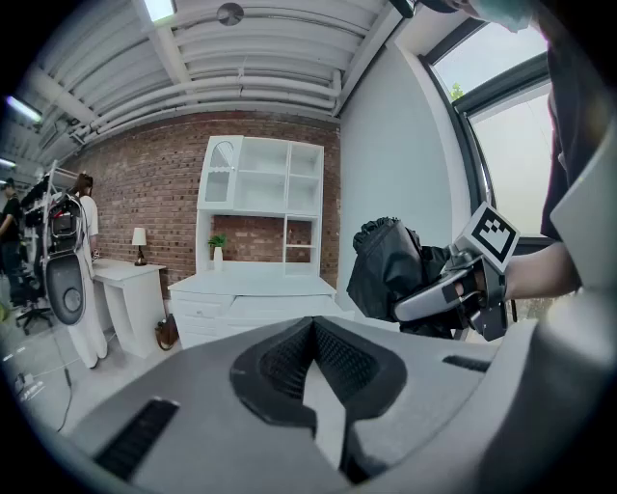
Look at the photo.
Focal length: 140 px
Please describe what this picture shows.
The picture shows a fisheye view of a room with a brick wall and white furniture, with a gripper in the foreground and another holding a black, bunched object on the right.
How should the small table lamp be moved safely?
It should be held firmly by its base and kept upright, without gripping the shade.
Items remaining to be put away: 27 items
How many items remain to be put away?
There are 27 items remaining to be put away.
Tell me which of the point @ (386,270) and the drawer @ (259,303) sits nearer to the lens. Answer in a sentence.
Of the two, the point @ (386,270) and the drawer @ (259,303), the one nearest the camera is the point @ (386,270).
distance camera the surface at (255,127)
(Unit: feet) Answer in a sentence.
From where the picture was taken, the surface at (255,127) is about 4.3 ft away.
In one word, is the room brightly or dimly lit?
Brightly
